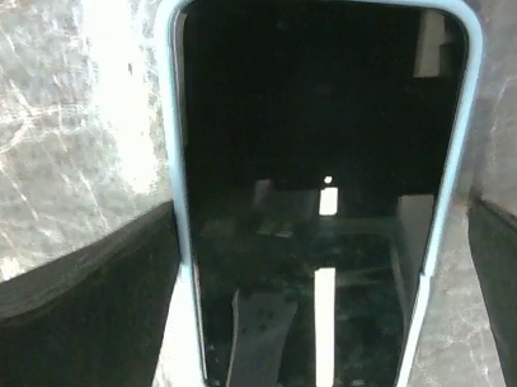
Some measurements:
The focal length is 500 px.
end effector tip to the phone at (318,93) distance: 40 millimetres.
